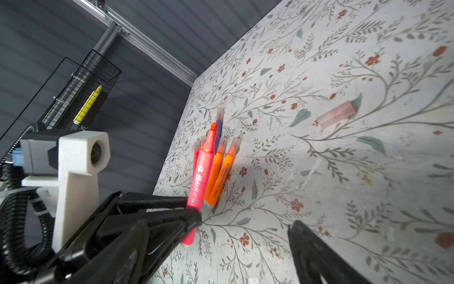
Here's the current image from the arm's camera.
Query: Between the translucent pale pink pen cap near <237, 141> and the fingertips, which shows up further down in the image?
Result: the fingertips
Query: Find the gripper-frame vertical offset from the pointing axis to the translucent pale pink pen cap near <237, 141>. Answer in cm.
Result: down: 6.0 cm
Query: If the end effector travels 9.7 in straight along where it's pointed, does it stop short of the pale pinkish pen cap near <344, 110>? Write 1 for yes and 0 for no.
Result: 0
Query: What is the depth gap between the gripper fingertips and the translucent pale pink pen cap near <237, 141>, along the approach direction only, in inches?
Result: 8.9 in
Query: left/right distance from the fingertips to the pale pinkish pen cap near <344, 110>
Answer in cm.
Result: right: 13.6 cm
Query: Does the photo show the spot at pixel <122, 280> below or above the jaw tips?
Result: below
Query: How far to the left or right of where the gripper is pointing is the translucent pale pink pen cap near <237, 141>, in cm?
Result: right: 3.2 cm
